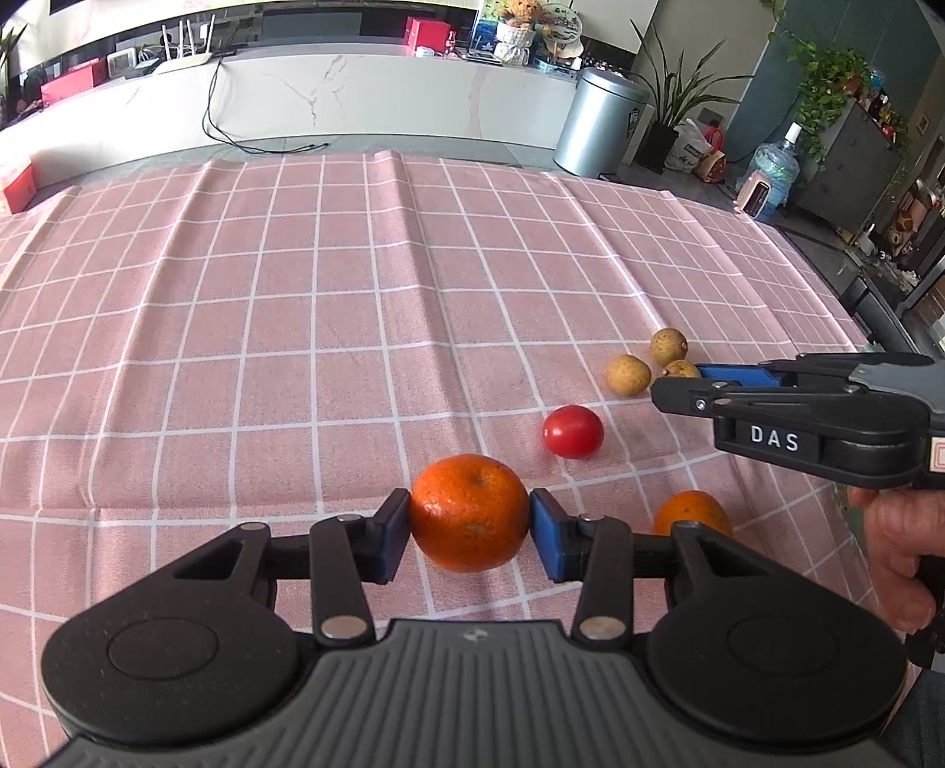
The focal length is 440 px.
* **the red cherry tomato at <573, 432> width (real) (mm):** 31
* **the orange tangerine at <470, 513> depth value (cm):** 13.0
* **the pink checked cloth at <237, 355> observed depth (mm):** 212
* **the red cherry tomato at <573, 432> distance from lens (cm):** 20.6
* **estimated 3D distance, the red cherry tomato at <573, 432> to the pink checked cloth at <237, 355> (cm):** 17.9
